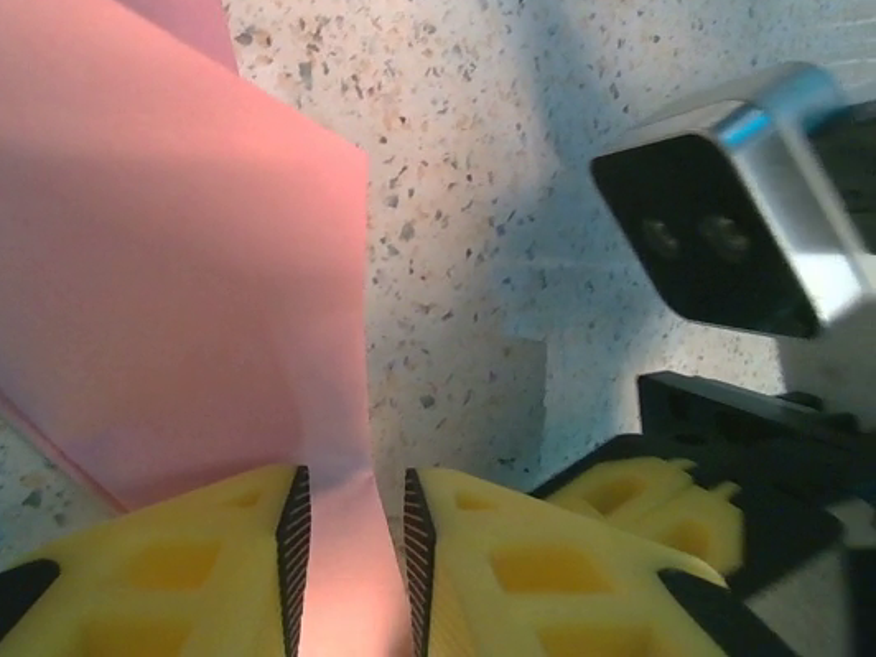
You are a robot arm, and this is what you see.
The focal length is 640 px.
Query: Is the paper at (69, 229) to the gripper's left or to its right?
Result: Going by the photo, left.
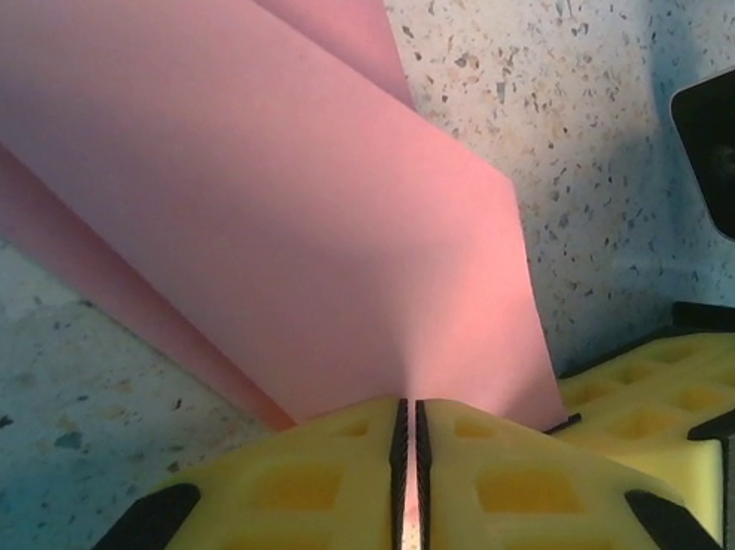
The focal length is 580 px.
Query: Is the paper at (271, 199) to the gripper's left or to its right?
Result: Going by the photo, left.
